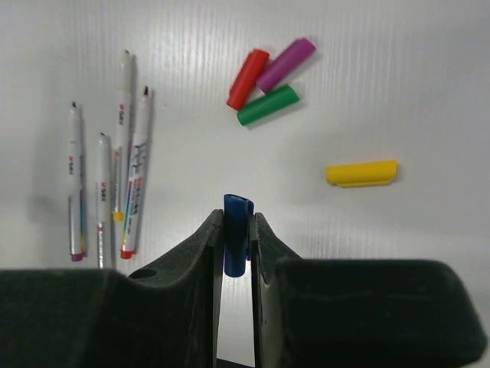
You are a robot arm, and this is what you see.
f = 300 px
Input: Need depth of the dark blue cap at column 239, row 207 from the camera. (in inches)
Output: 6 in.
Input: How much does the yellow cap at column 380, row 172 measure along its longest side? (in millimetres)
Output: 41 mm.
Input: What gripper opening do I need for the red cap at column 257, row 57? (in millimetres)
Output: 12 mm.
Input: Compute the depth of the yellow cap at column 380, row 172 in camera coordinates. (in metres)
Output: 0.18 m.
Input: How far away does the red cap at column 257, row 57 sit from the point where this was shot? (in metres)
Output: 0.19 m.
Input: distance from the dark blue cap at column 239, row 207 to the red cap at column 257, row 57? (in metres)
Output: 0.10 m.
